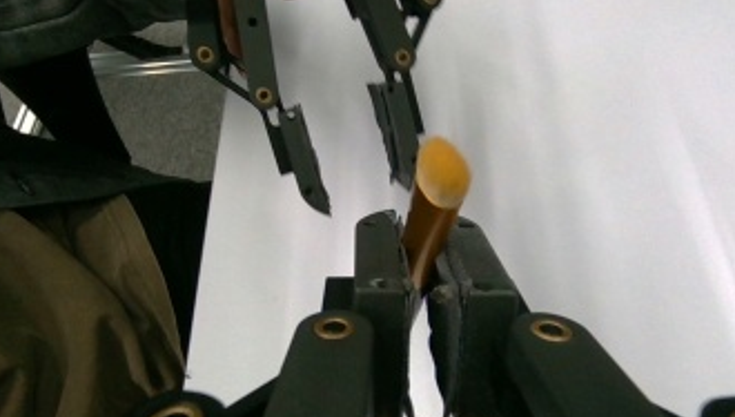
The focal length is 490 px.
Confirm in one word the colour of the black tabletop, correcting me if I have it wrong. White
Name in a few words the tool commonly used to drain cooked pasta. A colander
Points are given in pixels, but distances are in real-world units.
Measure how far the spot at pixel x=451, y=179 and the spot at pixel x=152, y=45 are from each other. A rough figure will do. about 1.47 m
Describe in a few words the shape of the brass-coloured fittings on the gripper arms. Round, like small rings
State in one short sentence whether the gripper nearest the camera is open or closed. It is closed around an object.
